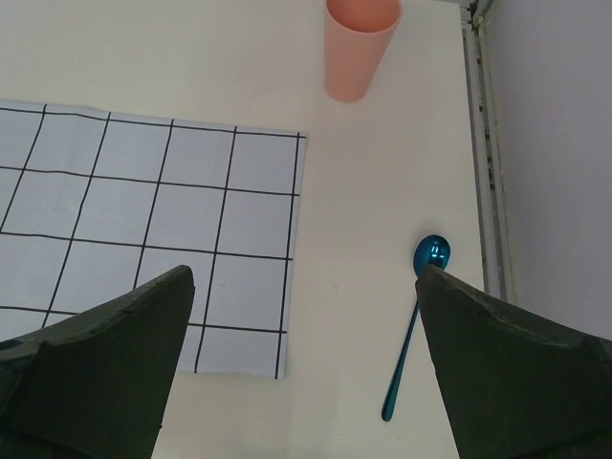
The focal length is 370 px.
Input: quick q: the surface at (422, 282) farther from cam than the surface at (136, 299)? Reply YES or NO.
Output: YES
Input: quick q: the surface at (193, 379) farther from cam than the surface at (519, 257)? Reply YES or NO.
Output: NO
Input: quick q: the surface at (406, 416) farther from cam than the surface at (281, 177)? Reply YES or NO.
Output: NO
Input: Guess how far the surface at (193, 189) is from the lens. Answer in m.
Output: About 0.457 m.
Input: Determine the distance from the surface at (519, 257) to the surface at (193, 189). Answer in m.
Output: It comes to 0.431 m.
